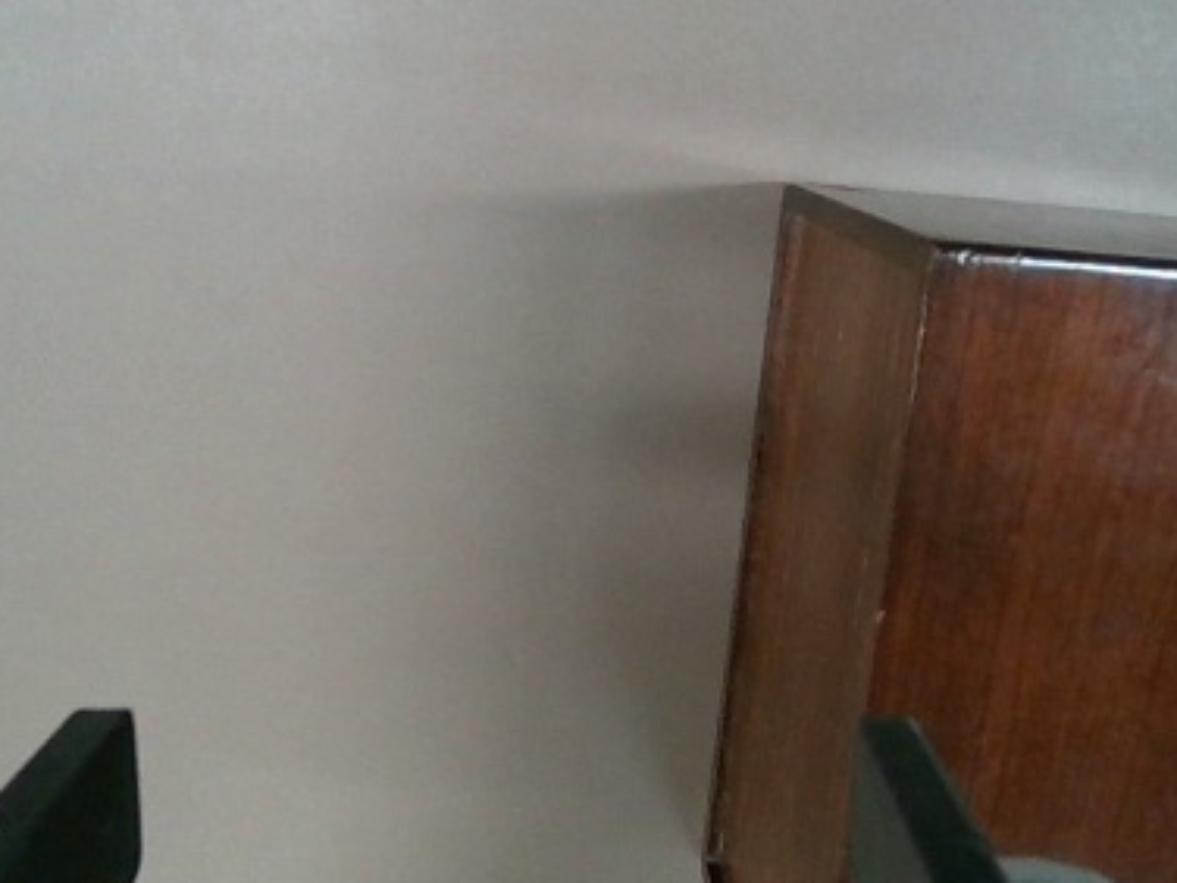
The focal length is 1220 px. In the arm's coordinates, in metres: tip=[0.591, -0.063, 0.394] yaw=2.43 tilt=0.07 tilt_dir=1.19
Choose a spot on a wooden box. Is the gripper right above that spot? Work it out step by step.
Wooden box: at (1175, 511)
Going straight down, the gripper lands at: (528, 322)
Error right in the picture ≈ 0.196 m
Error up in the picture ≈ -0.030 m
Picture right, in the arm's axes = (cos(yaw), sin(yaw)) = (cos(2.43), sin(2.43)) = (-0.757, 0.653)
Picture up, in the arm's axes = (-sin(yaw), cos(yaw)) = (-0.653, -0.757)
Move = error right · picture right + error up · picture up = 0.196 · (-0.757, 0.653) + (-0.030) · (-0.653, -0.757) = (-0.129, 0.151) m
New position = tip + move = (0.591, -0.063) + (-0.129, 0.151) = (0.462, 0.088) m
Distance to move = √((-0.129)² + 0.151²) = 0.199 m
Lined up (within 0.02 m)? 0.199 ≥ 0.02, so no
